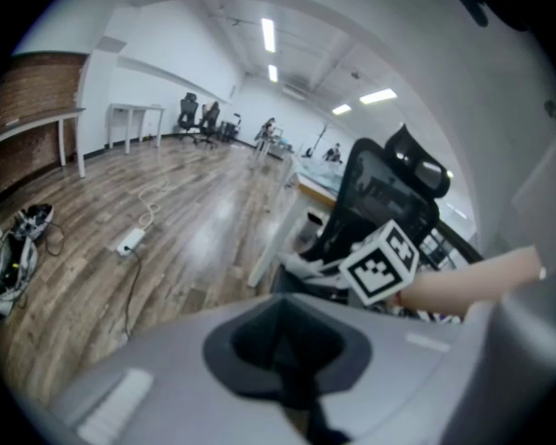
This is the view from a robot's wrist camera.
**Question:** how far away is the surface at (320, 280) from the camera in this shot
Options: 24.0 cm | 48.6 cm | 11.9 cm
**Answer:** 24.0 cm

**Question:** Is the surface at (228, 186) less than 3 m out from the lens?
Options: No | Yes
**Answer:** Yes

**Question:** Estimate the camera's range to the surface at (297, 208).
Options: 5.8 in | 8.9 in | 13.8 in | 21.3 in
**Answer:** 21.3 in

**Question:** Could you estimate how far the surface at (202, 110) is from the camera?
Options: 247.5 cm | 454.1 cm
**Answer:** 247.5 cm

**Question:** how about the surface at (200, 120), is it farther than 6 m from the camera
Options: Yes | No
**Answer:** No

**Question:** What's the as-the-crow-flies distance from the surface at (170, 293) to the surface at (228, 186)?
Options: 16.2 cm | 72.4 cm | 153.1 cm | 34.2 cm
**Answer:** 153.1 cm

